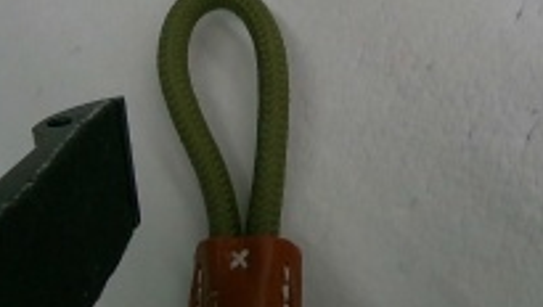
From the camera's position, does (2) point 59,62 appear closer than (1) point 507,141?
No

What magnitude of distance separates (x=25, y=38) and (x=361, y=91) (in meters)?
0.09

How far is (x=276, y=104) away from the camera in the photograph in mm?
138

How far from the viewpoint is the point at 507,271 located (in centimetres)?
12.3

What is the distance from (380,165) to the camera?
13.4 centimetres

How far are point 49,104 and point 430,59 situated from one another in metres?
0.10

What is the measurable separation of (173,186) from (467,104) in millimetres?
73

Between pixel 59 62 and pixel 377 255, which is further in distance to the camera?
pixel 59 62

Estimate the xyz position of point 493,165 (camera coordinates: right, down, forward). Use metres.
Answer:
(0.051, 0.003, 0.130)

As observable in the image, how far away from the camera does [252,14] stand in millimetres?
144

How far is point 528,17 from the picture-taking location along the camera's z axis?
139 mm

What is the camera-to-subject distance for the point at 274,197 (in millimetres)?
133

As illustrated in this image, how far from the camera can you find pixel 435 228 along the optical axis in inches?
5.04

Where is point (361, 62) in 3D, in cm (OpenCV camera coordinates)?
(2.3, -2.3, 14.3)

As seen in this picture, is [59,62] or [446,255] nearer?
[446,255]

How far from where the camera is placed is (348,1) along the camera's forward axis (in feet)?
0.49

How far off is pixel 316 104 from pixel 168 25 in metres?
0.04

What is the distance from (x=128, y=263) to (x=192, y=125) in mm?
35

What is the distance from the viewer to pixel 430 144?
0.439ft

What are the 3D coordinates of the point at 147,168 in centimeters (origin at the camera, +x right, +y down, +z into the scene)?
(-3.0, 0.3, 14.4)
